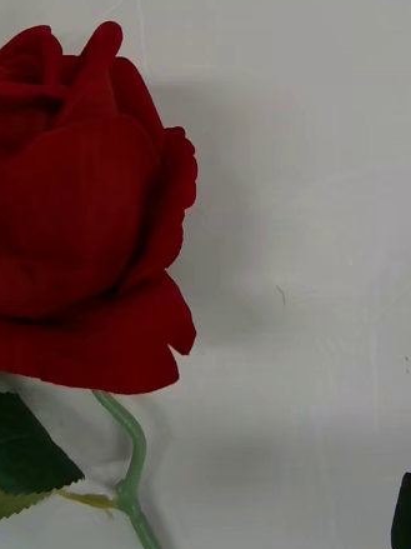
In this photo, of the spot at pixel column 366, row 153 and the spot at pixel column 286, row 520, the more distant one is the spot at pixel column 286, row 520.
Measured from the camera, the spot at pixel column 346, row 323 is 16.1 centimetres away.
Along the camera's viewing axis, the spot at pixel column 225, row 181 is 14.9 centimetres out.
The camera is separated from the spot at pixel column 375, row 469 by 17.5 centimetres.
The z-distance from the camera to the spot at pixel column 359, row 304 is 15.9 centimetres.
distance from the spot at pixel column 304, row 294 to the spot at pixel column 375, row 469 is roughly 6.8 centimetres
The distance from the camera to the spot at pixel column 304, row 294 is 15.8 centimetres.
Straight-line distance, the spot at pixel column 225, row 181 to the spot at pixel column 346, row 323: 5.9 centimetres.
